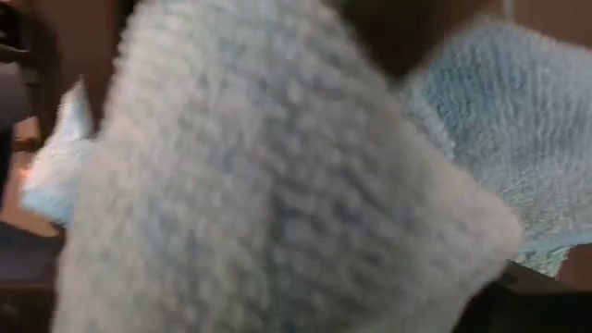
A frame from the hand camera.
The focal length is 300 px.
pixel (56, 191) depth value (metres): 0.111
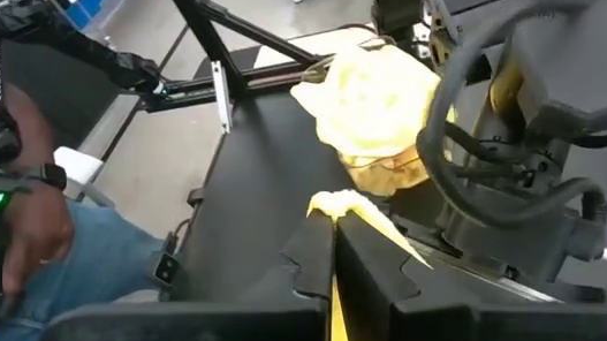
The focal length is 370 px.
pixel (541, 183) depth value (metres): 0.207
